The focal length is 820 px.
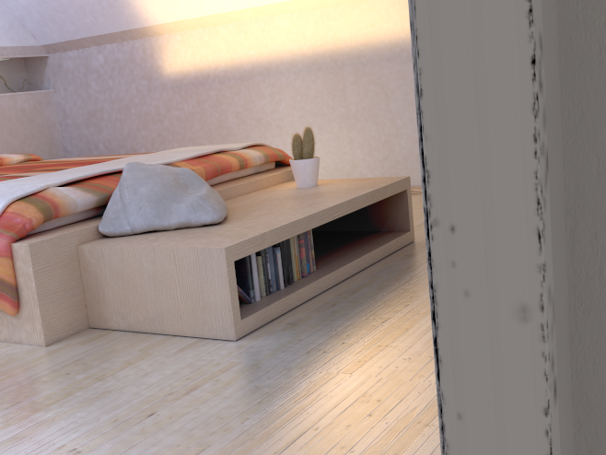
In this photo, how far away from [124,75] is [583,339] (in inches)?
236

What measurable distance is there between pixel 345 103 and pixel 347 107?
3 cm

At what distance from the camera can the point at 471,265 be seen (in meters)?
0.51

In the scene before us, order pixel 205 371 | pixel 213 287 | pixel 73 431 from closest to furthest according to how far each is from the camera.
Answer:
pixel 73 431
pixel 205 371
pixel 213 287

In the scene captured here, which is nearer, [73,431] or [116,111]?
[73,431]

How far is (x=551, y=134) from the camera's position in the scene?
0.61 metres

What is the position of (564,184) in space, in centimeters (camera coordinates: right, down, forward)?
(20, -3, 64)

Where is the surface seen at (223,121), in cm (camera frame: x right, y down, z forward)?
(-58, -77, 593)

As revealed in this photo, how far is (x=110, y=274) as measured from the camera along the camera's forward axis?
280cm

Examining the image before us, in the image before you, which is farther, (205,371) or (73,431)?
(205,371)

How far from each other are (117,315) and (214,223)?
1.58 ft

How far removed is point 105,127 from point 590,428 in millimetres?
6194

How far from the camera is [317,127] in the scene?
5.56 m

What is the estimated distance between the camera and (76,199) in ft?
9.74

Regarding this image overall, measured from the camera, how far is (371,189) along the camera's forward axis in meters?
3.49

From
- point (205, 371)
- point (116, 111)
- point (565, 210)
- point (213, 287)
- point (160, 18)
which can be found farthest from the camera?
point (116, 111)

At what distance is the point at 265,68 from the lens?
18.6ft

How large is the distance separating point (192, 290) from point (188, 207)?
44cm

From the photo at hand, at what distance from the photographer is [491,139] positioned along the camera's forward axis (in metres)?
0.49

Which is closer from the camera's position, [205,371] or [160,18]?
[205,371]

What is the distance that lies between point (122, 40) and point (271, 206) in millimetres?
3470

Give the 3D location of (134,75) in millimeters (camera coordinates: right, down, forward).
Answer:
(-1293, -1172, 6253)

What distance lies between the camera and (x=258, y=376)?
225 cm
